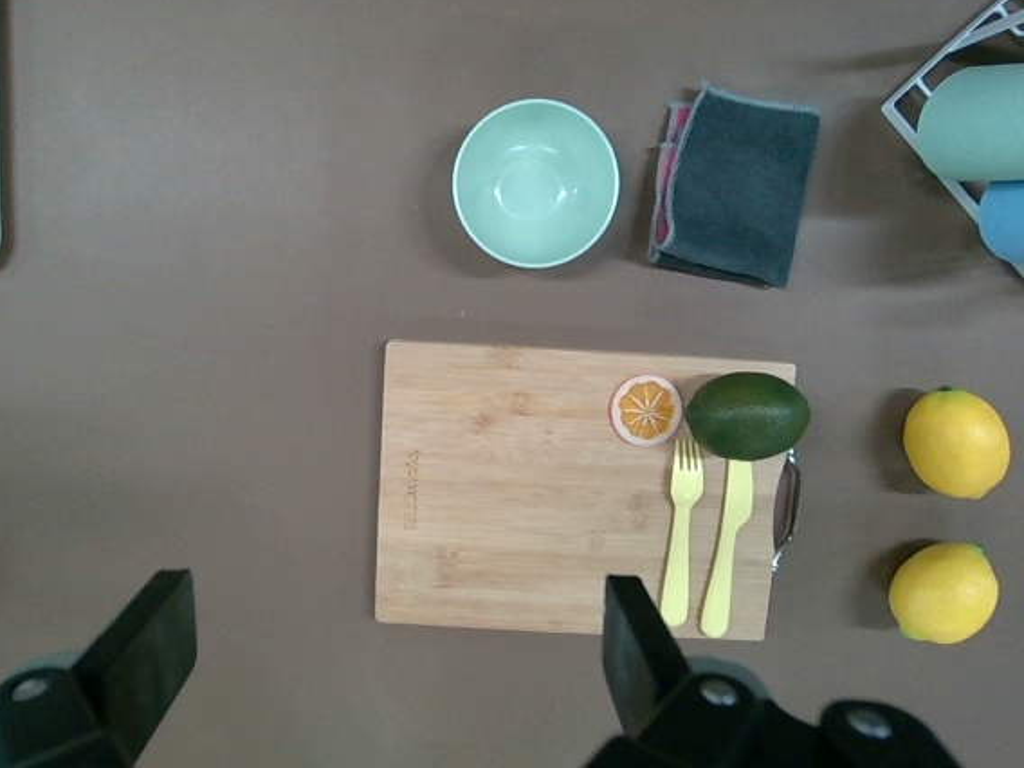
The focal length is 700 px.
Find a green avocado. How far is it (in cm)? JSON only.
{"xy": [745, 415], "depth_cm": 50.1}
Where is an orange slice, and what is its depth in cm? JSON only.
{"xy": [646, 402], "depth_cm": 55.4}
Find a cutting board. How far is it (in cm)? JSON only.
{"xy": [516, 498], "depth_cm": 56.9}
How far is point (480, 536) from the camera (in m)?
0.573
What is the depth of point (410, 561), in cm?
57.7
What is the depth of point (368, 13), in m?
0.542
